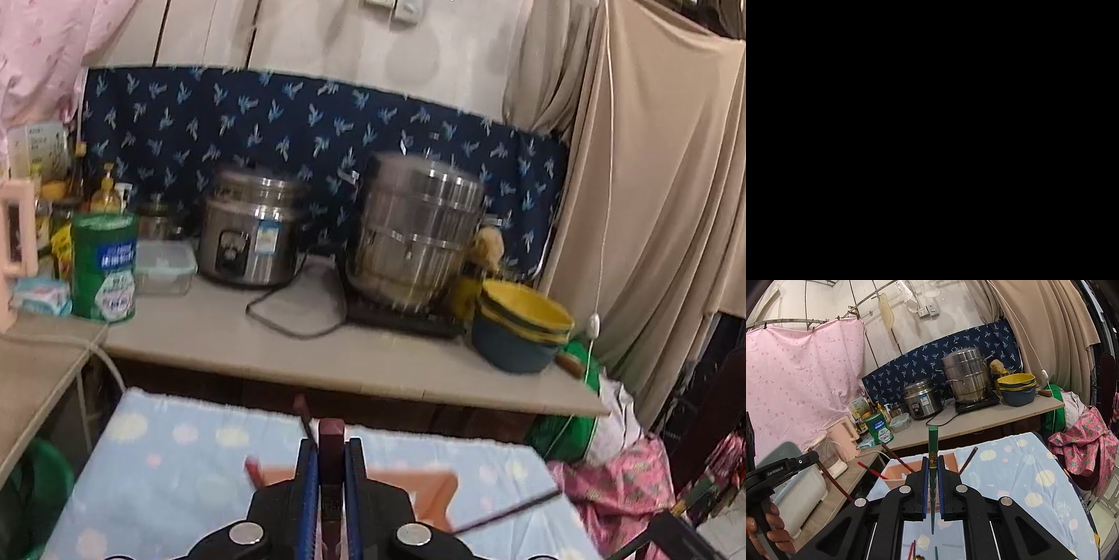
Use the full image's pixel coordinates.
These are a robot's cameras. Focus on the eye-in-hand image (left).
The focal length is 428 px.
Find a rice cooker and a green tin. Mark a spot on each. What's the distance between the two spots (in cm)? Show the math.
Rice cooker: at (254, 237), depth ≈ 89.7 cm
Green tin: at (105, 267), depth ≈ 64.8 cm
Difference across the image ≈ 24.0 cm
Depth difference = 89.7 - 64.8 = 24.9 cm
Straight-line distance = √(difference across the image² + depth difference²) = √(24.0² + 24.9²) = 34.6 cm
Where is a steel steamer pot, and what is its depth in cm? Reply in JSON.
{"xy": [416, 237], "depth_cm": 83.8}
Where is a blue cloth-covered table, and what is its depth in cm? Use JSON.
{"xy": [164, 515], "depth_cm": 41.5}
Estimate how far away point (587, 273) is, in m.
1.119
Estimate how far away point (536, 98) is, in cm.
105.0
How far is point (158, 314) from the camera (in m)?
0.781
